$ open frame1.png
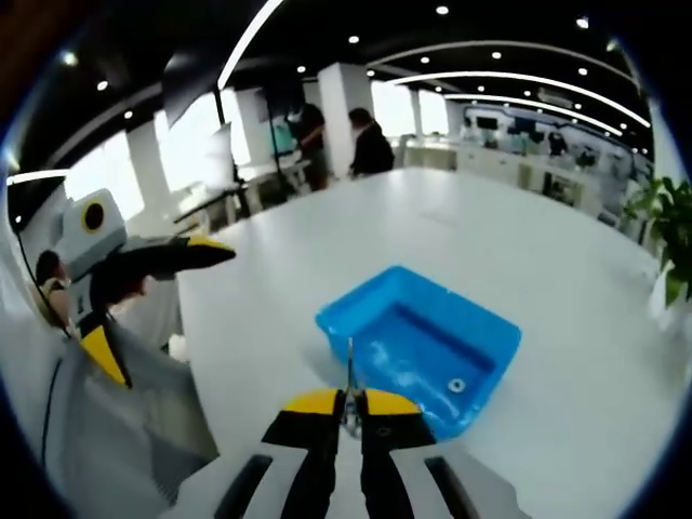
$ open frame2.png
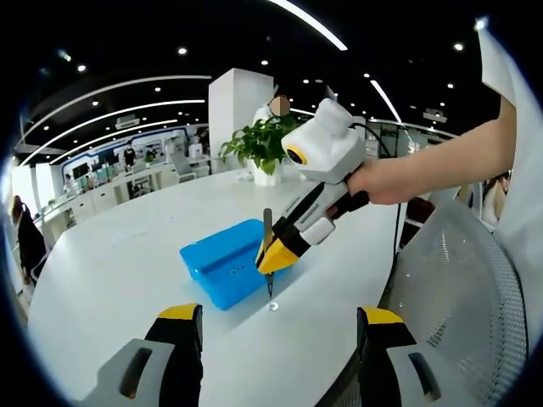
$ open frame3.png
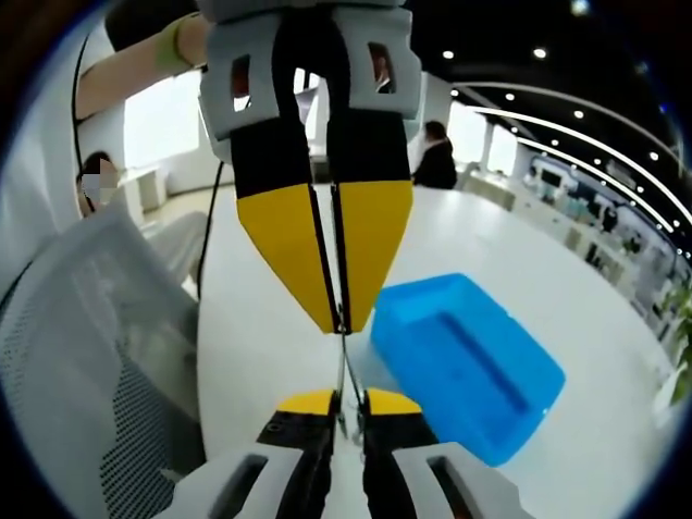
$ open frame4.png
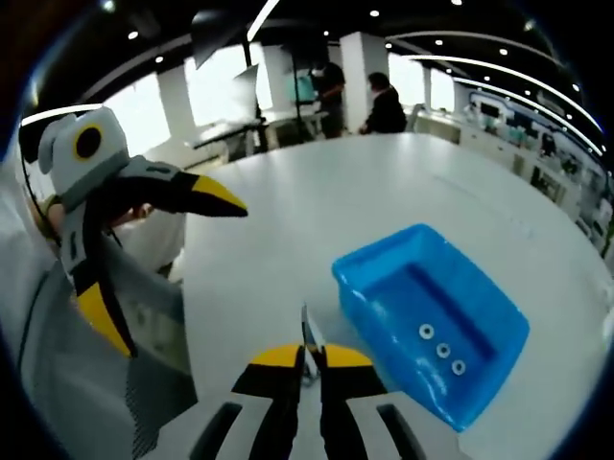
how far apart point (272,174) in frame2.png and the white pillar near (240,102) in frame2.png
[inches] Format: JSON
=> {"estimate_in": 96.5}
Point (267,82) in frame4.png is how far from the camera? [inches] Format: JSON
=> {"estimate_in": 114.9}
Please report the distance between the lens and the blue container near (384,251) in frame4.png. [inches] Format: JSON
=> {"estimate_in": 7.4}
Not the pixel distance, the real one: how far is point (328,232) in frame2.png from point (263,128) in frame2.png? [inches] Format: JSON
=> {"estimate_in": 25.1}
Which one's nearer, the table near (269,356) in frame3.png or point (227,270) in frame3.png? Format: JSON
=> {"estimate": "table near (269,356) in frame3.png"}
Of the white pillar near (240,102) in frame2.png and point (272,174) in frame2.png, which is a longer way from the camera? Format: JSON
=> {"estimate": "white pillar near (240,102) in frame2.png"}
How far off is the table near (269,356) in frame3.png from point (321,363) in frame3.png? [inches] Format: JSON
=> {"estimate_in": 1.9}
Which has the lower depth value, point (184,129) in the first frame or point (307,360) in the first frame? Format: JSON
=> {"estimate": "point (307,360) in the first frame"}
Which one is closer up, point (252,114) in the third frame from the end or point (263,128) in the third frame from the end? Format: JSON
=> {"estimate": "point (263,128) in the third frame from the end"}
